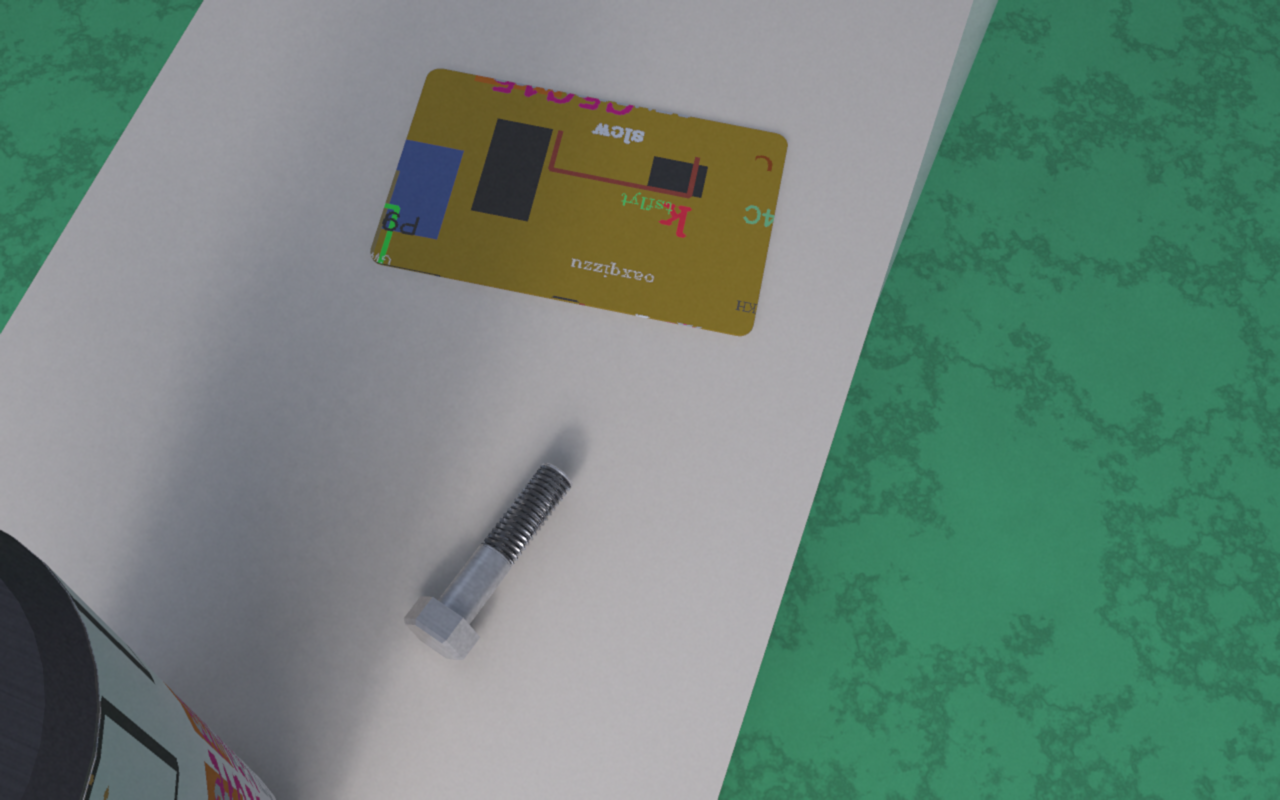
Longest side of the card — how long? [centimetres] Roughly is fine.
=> 9
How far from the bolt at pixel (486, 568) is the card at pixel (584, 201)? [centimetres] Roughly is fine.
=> 9
